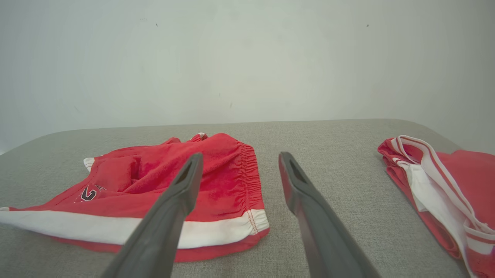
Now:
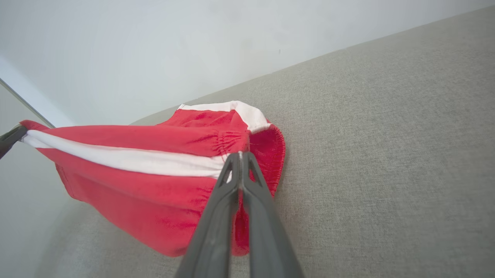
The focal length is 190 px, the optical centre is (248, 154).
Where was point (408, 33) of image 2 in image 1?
[322, 126]
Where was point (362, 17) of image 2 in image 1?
[298, 100]
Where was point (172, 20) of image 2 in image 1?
[138, 48]
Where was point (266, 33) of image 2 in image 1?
[223, 88]
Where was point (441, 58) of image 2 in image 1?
[334, 153]
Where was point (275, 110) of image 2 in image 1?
hidden
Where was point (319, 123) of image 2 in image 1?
hidden
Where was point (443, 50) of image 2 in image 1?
[337, 148]
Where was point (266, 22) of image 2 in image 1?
[225, 79]
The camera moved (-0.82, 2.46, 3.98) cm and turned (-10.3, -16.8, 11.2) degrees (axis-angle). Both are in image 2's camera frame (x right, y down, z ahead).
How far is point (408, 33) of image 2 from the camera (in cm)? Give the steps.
In image 1: (322, 126)
Lens distortion: too large to triangulate
Depth by eye ≈ 29.1 cm
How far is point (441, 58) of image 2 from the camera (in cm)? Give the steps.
In image 1: (334, 153)
Lens distortion: too large to triangulate
Depth by eye ≈ 20.6 cm
